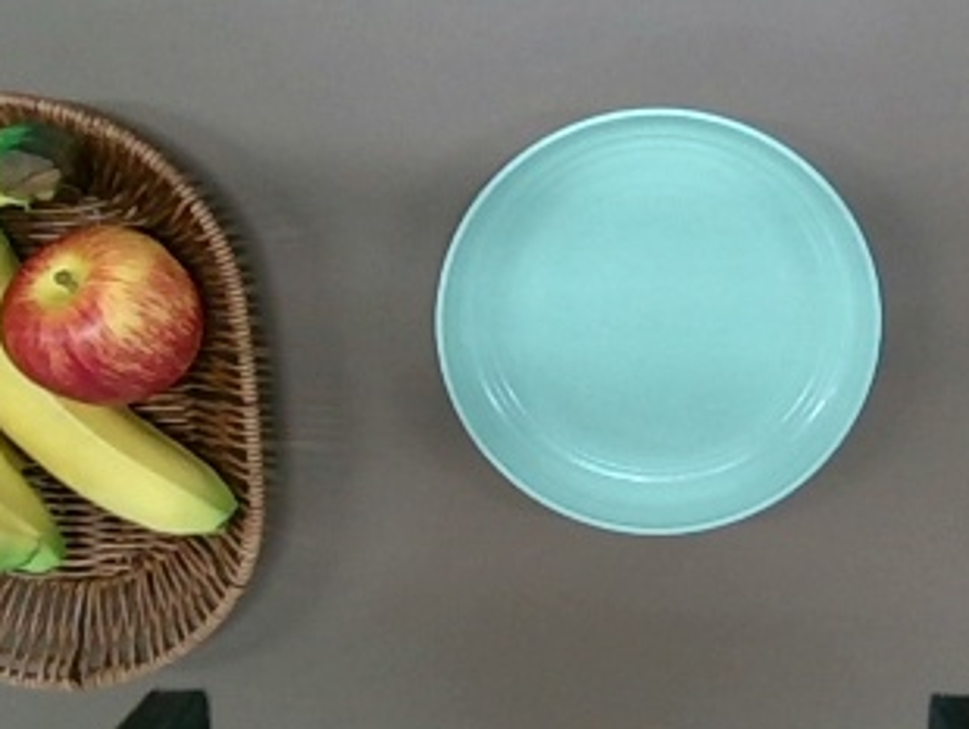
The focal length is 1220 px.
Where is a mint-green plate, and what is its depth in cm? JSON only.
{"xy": [661, 317], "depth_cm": 56.1}
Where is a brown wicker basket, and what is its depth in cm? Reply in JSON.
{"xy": [107, 624], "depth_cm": 57.9}
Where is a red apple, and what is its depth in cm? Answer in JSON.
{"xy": [101, 311], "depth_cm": 48.4}
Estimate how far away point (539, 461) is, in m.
0.56
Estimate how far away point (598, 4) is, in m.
0.53
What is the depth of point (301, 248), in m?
0.56
